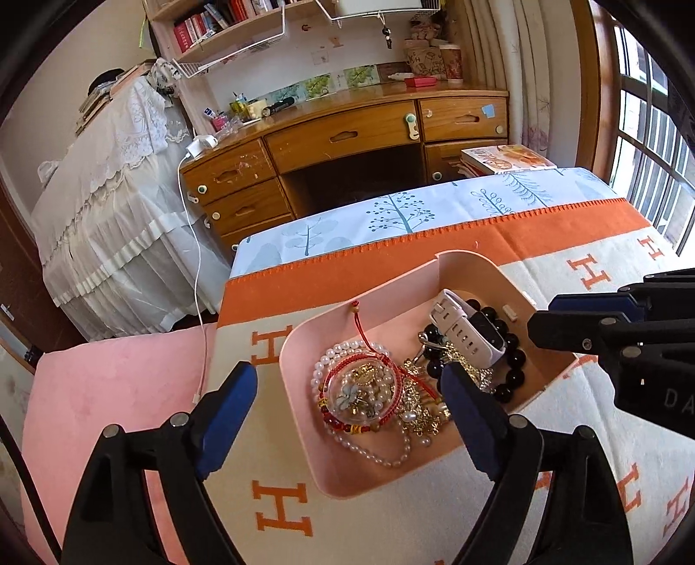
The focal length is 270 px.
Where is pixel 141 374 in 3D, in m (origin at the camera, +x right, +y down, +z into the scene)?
(-0.447, 0.174, 0.440)

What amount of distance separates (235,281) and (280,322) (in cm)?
10.8

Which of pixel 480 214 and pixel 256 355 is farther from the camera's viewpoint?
pixel 480 214

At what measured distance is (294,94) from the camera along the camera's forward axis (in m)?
1.01

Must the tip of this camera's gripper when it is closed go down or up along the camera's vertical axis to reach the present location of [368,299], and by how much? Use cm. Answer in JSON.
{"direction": "up", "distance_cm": 3.1}

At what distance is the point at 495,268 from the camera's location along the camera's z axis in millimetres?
180

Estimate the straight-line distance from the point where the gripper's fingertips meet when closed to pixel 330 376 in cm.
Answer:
7.5

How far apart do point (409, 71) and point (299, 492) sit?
1.47 metres

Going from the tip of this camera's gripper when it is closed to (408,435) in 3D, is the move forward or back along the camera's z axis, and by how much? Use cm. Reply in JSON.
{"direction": "forward", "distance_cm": 3.4}

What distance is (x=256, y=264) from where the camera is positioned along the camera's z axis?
0.34m

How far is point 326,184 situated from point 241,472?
3.932 ft

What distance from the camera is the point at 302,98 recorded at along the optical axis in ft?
3.37

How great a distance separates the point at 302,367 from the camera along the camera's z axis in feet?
0.67

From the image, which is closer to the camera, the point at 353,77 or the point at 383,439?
the point at 383,439

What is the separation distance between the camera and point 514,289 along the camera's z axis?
16.6cm

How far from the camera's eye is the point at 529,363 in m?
0.17

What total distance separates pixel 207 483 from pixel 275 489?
7.0cm

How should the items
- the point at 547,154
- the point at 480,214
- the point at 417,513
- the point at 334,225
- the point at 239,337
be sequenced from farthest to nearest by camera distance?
the point at 547,154 > the point at 334,225 > the point at 480,214 > the point at 239,337 > the point at 417,513

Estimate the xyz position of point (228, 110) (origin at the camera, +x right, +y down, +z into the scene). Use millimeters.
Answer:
(-574, -906, 986)

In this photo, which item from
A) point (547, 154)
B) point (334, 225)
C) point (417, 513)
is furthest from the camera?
point (547, 154)

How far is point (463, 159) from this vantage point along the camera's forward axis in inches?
25.72

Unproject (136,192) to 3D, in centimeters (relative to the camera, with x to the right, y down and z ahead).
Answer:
(-77.4, -37.8, 70.6)

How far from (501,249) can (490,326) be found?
0.385 ft

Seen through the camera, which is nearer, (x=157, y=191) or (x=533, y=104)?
(x=533, y=104)

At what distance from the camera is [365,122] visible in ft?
2.31

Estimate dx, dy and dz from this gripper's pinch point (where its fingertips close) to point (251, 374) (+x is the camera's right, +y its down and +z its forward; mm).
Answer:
(-40, -1, -26)

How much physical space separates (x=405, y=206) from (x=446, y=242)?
0.321 feet
